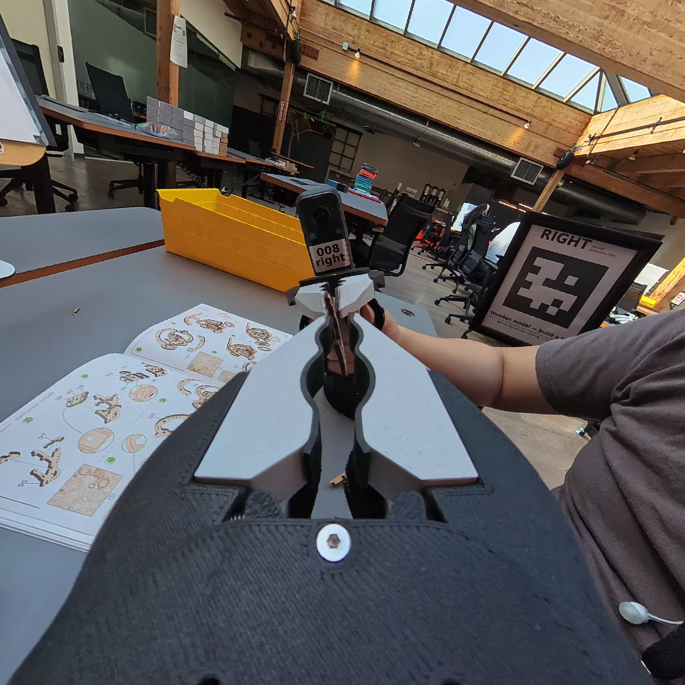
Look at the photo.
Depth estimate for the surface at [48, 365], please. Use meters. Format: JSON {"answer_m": 0.25}
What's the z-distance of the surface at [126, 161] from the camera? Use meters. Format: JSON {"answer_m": 4.84}
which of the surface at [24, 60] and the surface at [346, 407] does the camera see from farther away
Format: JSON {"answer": "surface at [24, 60]"}
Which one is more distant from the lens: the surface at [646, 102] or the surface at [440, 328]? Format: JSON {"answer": "surface at [646, 102]"}
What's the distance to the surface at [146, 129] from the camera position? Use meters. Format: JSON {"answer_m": 2.22}
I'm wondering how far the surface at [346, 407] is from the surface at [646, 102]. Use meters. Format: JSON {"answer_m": 7.55}
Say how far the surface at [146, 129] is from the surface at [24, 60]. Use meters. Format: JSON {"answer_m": 0.99}
